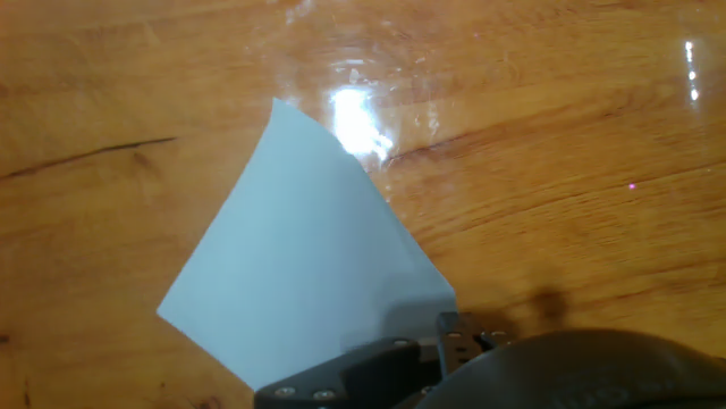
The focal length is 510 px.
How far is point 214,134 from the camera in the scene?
0.44m

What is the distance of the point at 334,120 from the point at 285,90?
49 millimetres

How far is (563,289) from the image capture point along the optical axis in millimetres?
444

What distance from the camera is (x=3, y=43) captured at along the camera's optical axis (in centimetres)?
44.2

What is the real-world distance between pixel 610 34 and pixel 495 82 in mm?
107

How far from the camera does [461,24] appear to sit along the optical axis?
441 millimetres

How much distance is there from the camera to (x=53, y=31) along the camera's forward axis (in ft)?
1.45

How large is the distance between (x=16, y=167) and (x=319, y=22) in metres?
0.29

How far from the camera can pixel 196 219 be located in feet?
1.45

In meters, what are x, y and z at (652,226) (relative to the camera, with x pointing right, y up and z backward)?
(0.243, -0.017, -0.443)

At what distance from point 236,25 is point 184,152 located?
11.8 cm

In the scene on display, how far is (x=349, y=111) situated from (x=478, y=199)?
134 millimetres

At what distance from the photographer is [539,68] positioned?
0.44m

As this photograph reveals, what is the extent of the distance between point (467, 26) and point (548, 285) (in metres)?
0.23

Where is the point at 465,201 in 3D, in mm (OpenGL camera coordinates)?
(82, 4, -443)

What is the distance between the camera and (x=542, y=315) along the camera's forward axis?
0.44m

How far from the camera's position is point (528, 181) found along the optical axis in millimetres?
443

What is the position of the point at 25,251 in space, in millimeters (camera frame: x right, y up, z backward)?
(-297, -39, -443)
